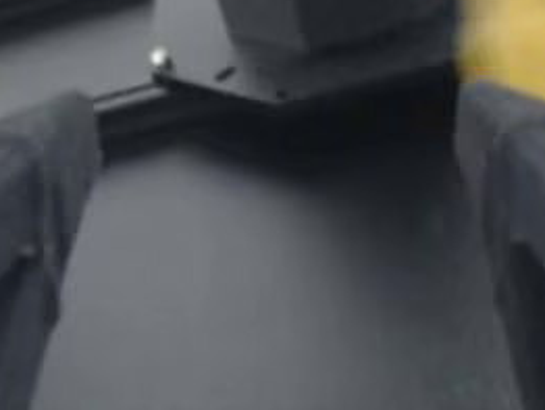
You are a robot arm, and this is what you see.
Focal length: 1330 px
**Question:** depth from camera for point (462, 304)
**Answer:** 46.7 centimeters, roughly.

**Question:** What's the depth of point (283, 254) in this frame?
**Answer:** 52.0 centimeters from the camera.

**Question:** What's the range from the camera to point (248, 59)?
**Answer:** 60.5 centimeters.

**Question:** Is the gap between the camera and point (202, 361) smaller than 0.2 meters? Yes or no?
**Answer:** No.

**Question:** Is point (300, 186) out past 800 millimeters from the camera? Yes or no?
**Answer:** No.

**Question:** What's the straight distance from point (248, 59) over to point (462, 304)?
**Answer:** It's about 18.8 centimeters.

